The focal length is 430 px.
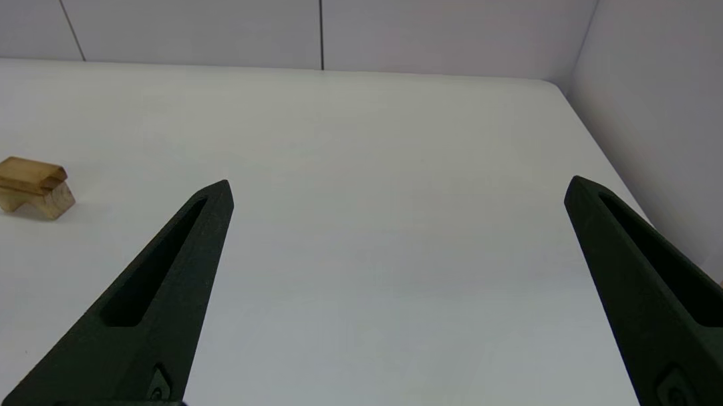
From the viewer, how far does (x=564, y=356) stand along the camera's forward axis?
0.917 ft

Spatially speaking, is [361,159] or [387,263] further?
[361,159]

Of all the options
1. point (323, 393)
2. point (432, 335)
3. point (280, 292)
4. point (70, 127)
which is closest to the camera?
point (323, 393)

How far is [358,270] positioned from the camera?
337 millimetres

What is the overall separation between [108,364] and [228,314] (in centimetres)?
24.7

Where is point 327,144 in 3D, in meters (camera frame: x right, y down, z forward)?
(-0.039, -0.066, 0.488)

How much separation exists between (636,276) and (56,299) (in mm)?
358

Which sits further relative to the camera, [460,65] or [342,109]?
[460,65]

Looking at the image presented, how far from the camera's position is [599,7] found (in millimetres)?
579

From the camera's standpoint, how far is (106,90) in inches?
23.48

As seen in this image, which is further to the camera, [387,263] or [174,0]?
[174,0]

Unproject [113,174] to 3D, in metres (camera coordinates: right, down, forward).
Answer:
(-0.252, -0.029, 0.435)

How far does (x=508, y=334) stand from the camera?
29.3 centimetres

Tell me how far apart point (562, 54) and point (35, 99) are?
28.90 inches

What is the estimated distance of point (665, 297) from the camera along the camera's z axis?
79mm

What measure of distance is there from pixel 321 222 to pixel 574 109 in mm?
455

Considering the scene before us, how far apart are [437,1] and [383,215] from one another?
0.36m

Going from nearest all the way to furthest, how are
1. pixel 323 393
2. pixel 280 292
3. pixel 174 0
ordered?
1. pixel 323 393
2. pixel 280 292
3. pixel 174 0

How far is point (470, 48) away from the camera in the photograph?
630 millimetres

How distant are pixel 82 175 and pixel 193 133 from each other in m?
0.12

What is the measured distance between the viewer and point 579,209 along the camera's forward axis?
0.374ft

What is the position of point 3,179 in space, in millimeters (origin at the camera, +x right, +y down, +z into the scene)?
(-295, -19, 350)

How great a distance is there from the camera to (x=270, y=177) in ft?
1.43
